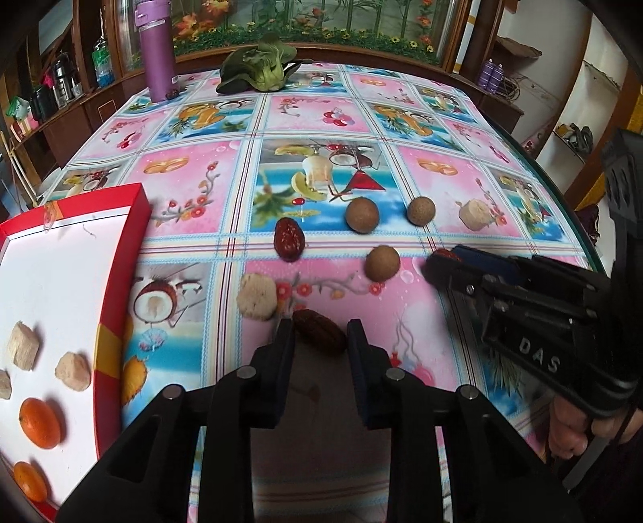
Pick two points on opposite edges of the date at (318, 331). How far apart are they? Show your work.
Actual span ≈ 1.7 cm
Opposite edges: (310, 346), (327, 317)
Span in the image = sqrt((327 - 310)^2 + (346 - 317)^2) = 34 px
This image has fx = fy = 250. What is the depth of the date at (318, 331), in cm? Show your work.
Distance from the camera = focal length * actual span / span in the image = 250 * 1.7 / 34 = 12.5 cm
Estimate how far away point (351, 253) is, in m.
0.161
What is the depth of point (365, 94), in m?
0.349
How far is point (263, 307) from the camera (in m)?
0.121
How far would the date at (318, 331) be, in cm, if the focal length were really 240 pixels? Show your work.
Distance from the camera = focal length * actual span / span in the image = 240 * 1.7 / 34 = 12.0 cm
